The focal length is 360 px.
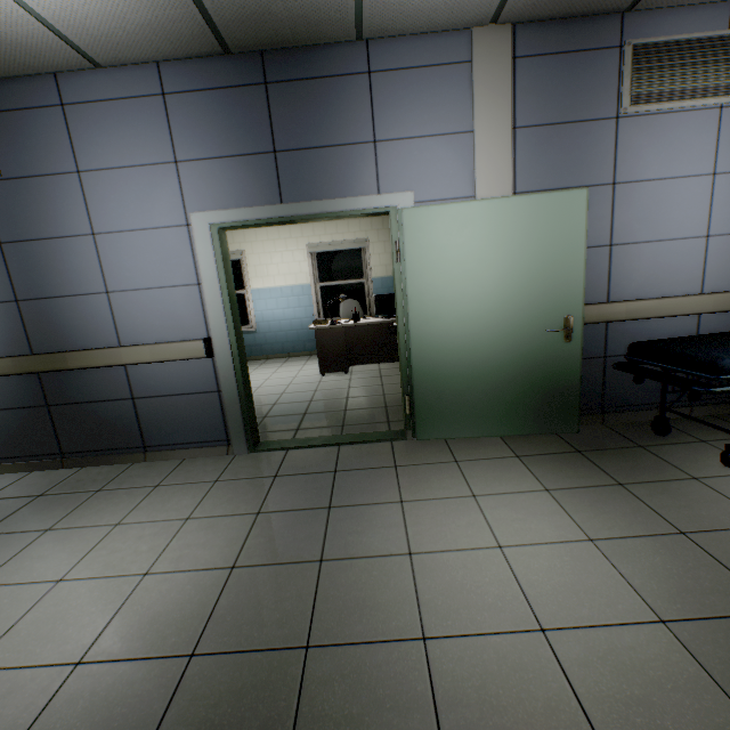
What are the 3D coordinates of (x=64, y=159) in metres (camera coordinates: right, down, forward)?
(-2.45, -1.68, 2.98)

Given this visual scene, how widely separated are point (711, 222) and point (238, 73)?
160 inches

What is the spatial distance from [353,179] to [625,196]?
227 centimetres

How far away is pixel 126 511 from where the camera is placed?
2.72 m

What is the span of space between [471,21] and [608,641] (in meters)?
3.83

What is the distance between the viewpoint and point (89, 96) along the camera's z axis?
113 inches

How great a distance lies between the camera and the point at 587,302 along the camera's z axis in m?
3.22

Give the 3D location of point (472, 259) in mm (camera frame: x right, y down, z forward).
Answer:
(885, -867, 2998)

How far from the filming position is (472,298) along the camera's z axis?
10.1 feet

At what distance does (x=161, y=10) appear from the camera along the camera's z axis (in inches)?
91.2

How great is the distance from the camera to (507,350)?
3.14m

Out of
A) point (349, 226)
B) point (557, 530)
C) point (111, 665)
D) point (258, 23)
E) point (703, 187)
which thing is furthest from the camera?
point (349, 226)

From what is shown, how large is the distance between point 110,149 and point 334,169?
6.00ft

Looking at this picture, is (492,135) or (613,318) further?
(613,318)

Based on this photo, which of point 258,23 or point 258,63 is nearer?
point 258,23

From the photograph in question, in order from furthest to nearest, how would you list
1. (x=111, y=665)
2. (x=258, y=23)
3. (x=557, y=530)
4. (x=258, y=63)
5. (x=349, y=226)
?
(x=349, y=226)
(x=258, y=63)
(x=258, y=23)
(x=557, y=530)
(x=111, y=665)

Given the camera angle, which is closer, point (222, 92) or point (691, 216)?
point (222, 92)

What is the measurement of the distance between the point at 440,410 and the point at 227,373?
197 cm

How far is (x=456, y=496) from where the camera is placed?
8.29ft

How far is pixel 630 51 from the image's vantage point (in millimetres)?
2801

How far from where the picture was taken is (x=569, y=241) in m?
2.90

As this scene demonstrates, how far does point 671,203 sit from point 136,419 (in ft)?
16.7

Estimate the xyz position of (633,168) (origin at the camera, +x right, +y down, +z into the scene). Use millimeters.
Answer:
(2199, -1611, 2988)
